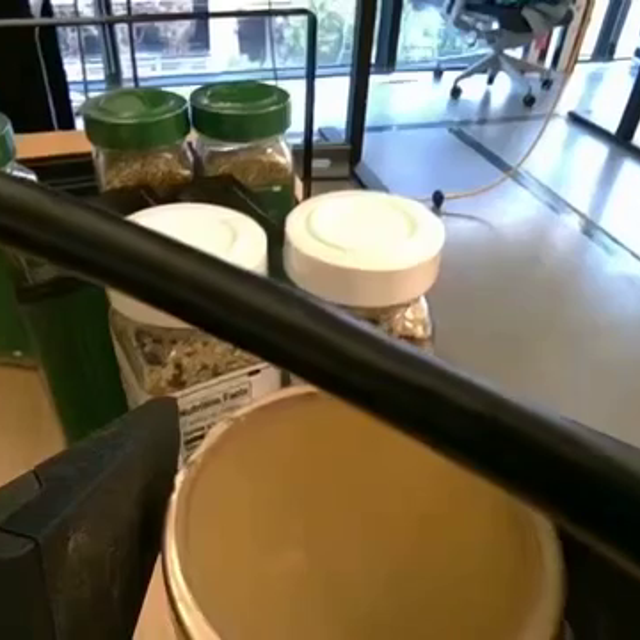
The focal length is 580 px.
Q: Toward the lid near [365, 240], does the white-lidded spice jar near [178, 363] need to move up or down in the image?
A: up
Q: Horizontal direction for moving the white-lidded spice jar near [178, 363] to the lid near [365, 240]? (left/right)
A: right
